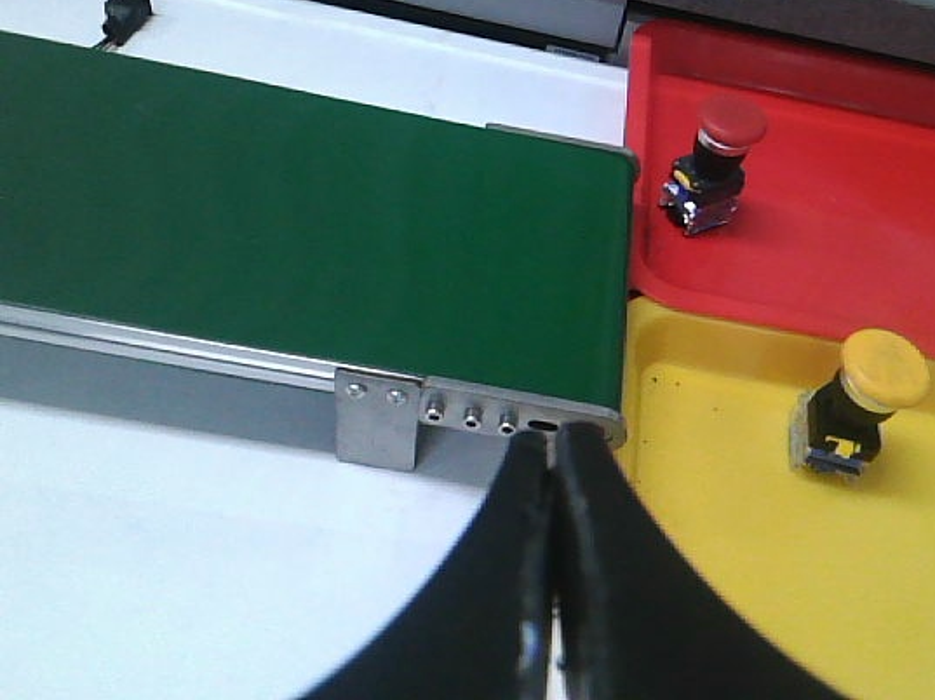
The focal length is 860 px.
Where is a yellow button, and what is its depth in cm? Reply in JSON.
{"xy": [883, 370], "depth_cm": 35.6}
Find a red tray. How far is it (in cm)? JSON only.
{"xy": [934, 208], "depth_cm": 54.8}
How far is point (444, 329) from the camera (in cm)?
34.4
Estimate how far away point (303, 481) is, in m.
0.368
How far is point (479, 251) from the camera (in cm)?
37.4
